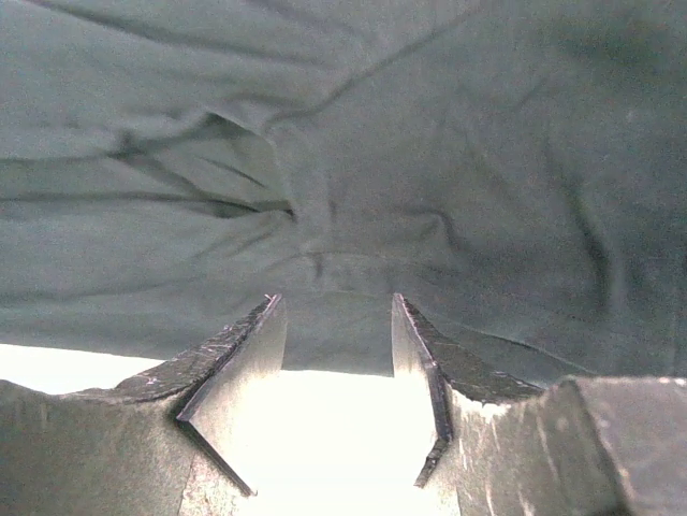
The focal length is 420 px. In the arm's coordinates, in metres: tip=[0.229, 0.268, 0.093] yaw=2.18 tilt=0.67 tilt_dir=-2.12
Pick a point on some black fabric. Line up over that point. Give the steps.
Black fabric: pixel (473, 158)
Where the gripper would land: (384, 257)
Error right in the image ≈ 0.039 m
Error up in the image ≈ 0.049 m
Image right, in the arm's axes = (cos(yaw), sin(yaw)) = (cos(2.18), sin(2.18)) = (-0.572, 0.820)
Image up, in the arm's axes = (-sin(yaw), cos(yaw)) = (-0.820, -0.572)
Move = error right × image right + error up × image up = 0.039 × (-0.572, 0.820) + 0.049 × (-0.820, -0.572) = (-0.062, 0.004) m
Target = tip + move = (0.229, 0.268) + (-0.062, 0.004) = (0.167, 0.272) m
Distance to move = √((-0.062)² + 0.004²) = 0.062 m
Lined up already (within 0.02 m)? 0.062 ≥ 0.02, so no
